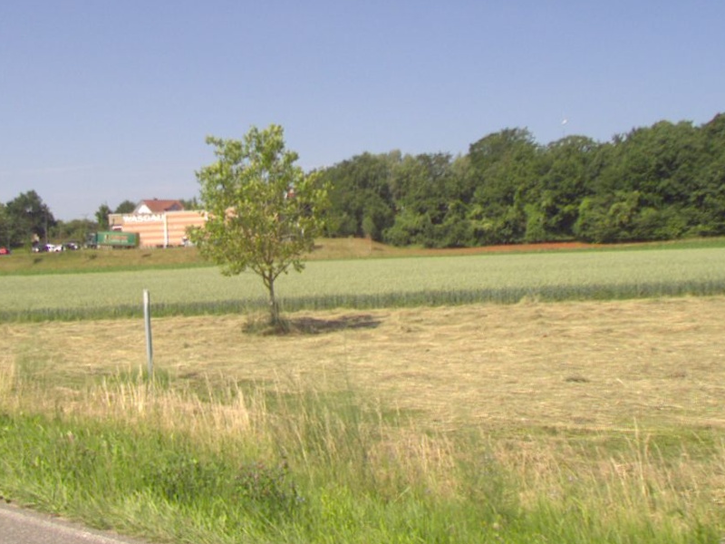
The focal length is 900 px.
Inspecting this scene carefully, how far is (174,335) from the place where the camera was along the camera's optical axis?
3064 centimetres

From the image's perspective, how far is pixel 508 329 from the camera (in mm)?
28970

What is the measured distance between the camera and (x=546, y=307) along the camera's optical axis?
1401 inches

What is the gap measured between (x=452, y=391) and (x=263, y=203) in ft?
41.5

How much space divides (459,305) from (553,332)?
11.6 metres

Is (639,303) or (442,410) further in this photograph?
(639,303)

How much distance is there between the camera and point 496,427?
13.1 metres

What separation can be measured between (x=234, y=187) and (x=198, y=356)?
21.7 feet

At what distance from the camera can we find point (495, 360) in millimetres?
22454

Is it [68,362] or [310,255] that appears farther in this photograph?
[310,255]

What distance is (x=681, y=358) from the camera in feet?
70.4

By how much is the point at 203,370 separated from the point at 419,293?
60.7ft

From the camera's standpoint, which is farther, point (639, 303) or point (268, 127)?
point (639, 303)

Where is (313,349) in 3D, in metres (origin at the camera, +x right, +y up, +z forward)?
(-1.44, -2.12, 25.53)

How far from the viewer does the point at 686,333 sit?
1048 inches

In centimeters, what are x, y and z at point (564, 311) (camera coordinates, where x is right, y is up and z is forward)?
(709, -136, 3402)

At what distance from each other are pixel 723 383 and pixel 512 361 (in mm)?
5574

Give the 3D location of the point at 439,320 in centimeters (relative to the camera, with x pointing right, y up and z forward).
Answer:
(263, -165, 3260)

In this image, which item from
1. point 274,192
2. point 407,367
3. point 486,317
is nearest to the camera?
point 407,367

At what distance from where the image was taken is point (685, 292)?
38820mm

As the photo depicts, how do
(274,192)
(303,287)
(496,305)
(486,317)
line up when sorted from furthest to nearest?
(303,287) → (496,305) → (486,317) → (274,192)

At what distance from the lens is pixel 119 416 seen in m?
14.7

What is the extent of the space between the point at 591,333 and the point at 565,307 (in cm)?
887
